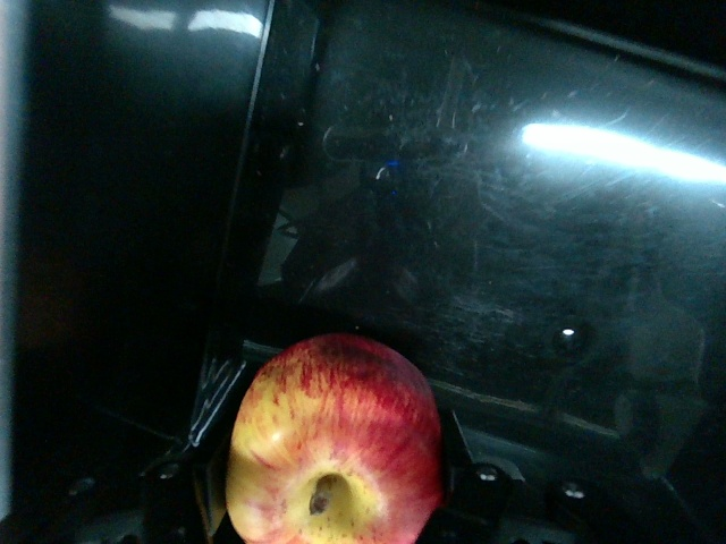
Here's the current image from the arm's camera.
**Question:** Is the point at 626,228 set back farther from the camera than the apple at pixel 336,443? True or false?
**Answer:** true

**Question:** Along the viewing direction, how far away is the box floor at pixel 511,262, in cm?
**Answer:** 17.5 cm

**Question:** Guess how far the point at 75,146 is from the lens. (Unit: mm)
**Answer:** 91 mm

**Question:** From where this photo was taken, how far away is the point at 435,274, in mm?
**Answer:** 179 mm

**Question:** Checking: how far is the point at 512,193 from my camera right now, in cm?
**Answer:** 16.7 cm

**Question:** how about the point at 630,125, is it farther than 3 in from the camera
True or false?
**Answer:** true

